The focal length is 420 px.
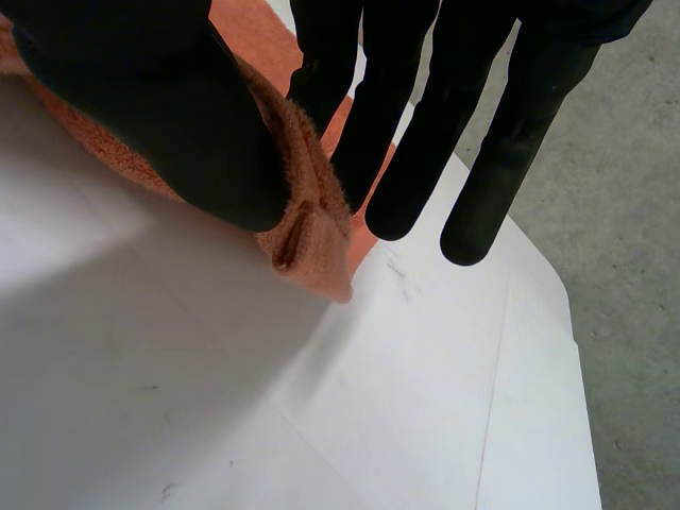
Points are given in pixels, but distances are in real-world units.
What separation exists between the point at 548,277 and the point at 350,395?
47.7 cm

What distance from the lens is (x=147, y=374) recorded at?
152mm

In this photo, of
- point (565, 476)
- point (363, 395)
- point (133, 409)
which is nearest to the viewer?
point (133, 409)

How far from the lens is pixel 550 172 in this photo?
23.38 inches

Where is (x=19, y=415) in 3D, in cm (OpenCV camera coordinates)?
(-9.3, 4.8, 12.2)

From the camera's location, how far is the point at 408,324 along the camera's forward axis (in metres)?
0.279

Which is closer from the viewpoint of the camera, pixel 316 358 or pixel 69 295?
pixel 69 295

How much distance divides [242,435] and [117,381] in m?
0.051

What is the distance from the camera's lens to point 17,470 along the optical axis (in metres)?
0.116

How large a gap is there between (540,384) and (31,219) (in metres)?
0.377

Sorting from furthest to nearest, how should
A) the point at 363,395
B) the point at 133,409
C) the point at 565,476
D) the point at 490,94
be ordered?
the point at 490,94
the point at 565,476
the point at 363,395
the point at 133,409

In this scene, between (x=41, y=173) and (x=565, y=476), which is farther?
(x=565, y=476)

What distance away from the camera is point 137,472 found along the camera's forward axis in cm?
13.3

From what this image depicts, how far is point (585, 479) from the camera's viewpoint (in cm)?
31.7

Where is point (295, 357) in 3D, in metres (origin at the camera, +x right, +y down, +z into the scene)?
(-0.019, 0.051, 0.201)

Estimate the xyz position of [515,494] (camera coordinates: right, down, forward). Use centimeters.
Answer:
(10.9, 14.8, 25.2)

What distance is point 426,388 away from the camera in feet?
0.831

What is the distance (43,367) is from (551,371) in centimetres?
40.3

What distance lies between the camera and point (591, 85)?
535mm

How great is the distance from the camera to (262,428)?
169mm

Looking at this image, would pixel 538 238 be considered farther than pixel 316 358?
Yes

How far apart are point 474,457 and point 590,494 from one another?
0.452 feet

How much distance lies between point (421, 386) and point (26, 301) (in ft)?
0.663
